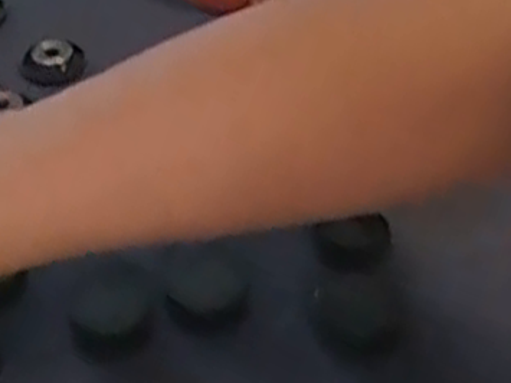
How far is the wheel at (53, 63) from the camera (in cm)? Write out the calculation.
Opposite edges: (21, 64), (85, 64)
Actual size ≈ 3.4 cm
Apparent size = 85 − 21 = 64 px
Focal length ≈ 1060 px
Depth = focal length × actual size ÷ apparent size = 1060 × 3.4 ÷ 64 = 56.3 cm
